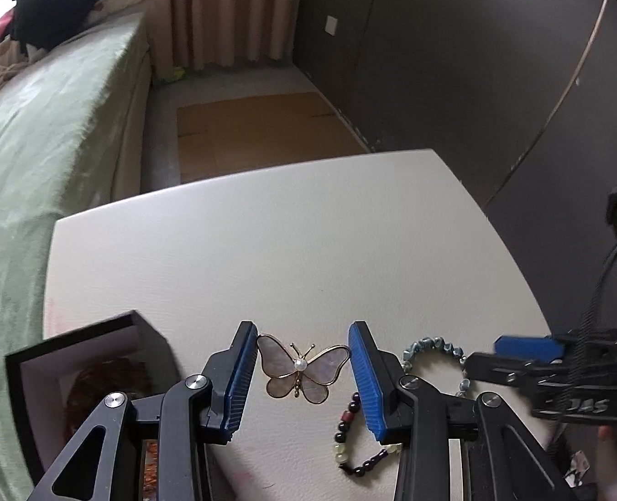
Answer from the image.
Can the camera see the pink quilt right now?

nope

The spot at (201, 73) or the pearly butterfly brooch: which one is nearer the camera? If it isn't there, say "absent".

That's the pearly butterfly brooch.

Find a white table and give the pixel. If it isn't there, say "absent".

(253, 236)

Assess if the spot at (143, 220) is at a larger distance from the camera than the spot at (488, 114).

nope

